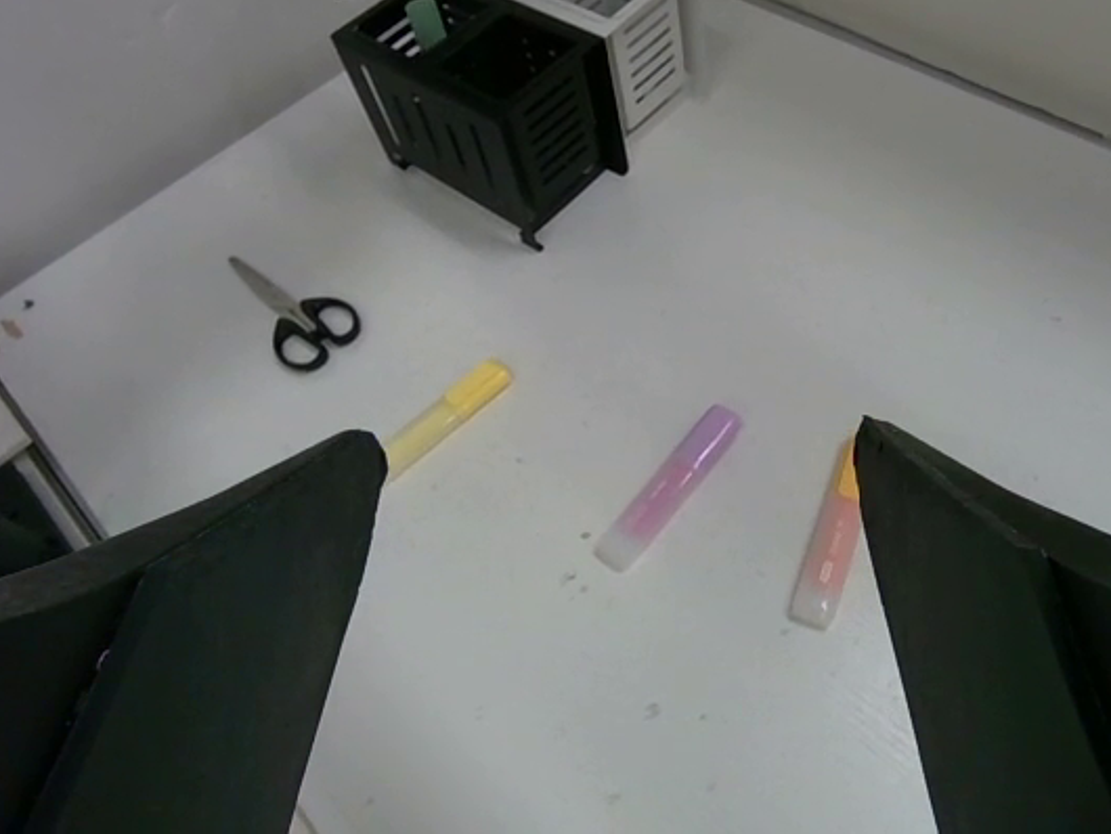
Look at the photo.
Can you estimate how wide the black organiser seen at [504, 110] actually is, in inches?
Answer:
6.0 inches
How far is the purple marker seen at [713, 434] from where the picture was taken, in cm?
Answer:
52.5 centimetres
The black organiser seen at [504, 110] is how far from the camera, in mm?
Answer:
544 millimetres
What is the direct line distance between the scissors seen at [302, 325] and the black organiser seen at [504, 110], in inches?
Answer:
9.0 inches
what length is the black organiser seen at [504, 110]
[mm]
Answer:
222 millimetres
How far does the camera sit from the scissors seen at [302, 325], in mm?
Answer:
620 millimetres
